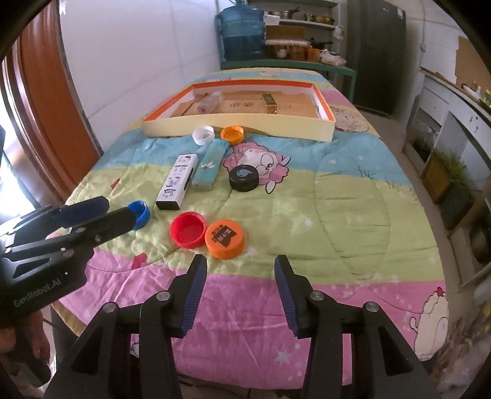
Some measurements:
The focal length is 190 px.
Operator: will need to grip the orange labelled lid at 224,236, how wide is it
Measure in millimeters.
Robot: approximately 28 millimeters
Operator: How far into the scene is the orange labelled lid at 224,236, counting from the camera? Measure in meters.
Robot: approximately 0.140 meters
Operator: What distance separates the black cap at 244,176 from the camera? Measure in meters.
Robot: approximately 0.180 meters
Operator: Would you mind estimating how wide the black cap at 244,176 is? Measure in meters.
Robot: approximately 0.029 meters
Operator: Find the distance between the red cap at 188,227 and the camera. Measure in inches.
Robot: approximately 6.2 inches
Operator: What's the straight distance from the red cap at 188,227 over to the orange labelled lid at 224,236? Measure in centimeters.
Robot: approximately 3.8 centimeters
